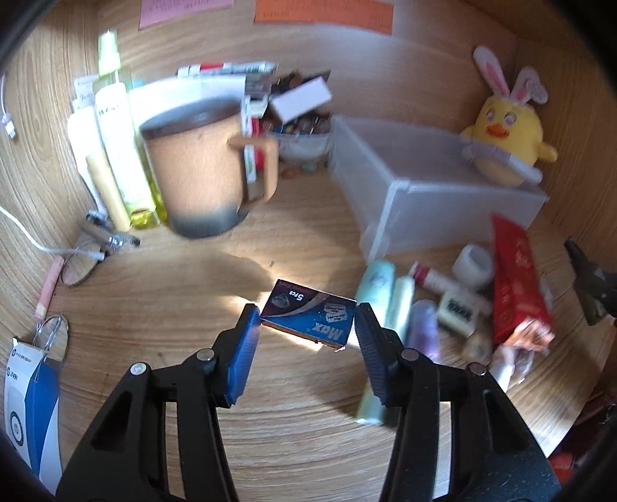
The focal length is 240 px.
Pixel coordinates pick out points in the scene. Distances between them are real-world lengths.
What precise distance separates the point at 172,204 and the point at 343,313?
160 millimetres

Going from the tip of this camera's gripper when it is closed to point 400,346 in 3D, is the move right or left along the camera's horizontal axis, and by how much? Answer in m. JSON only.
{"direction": "right", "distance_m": 0.034}

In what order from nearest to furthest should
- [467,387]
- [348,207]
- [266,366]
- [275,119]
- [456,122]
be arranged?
[467,387] → [266,366] → [348,207] → [275,119] → [456,122]

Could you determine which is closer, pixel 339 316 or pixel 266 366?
pixel 339 316

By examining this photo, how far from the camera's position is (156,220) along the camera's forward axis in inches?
8.53

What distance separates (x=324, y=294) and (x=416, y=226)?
0.10 m

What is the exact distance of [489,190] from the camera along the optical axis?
0.509 feet

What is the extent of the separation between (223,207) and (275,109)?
0.502ft

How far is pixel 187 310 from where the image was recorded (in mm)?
156

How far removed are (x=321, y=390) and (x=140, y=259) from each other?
195mm

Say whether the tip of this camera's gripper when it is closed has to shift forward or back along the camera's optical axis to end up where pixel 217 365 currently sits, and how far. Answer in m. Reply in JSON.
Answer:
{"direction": "back", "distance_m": 0.061}

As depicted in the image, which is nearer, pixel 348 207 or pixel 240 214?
pixel 240 214

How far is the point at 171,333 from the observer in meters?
0.14

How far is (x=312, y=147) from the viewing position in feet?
0.90

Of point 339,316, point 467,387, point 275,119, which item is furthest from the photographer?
point 275,119

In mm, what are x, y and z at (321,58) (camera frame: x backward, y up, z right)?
(-268, 284, 19)

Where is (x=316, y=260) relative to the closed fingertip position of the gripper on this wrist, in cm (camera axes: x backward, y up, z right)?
(-6.6, 2.7, 0.6)

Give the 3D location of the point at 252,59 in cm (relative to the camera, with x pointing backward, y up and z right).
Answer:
(-25.2, 27.3, -8.2)

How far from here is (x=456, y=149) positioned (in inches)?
11.32

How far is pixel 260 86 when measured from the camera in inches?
8.23

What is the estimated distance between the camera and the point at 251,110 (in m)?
0.22

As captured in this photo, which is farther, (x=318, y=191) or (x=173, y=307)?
(x=318, y=191)

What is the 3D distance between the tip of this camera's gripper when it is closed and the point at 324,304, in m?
0.02

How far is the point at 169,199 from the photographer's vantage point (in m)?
0.17

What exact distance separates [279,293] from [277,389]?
0.196 ft

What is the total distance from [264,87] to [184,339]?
25.6 centimetres

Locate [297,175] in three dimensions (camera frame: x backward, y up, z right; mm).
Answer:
(-295, 96, -15)
